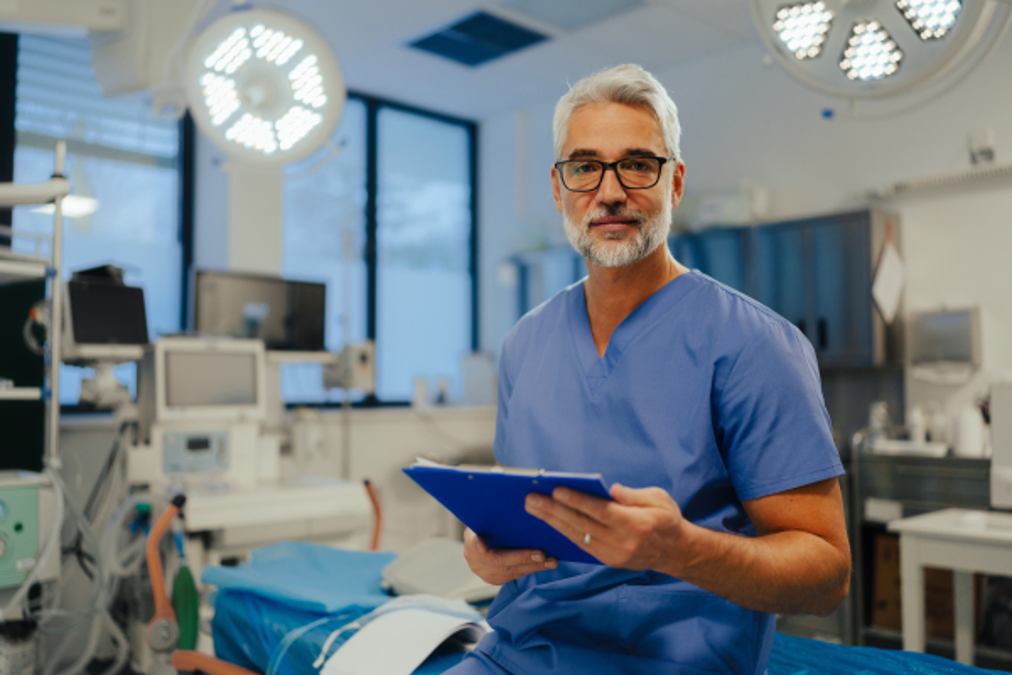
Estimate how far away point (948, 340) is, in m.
3.711
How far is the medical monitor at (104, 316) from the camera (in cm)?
268.4
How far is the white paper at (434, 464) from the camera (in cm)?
95.5
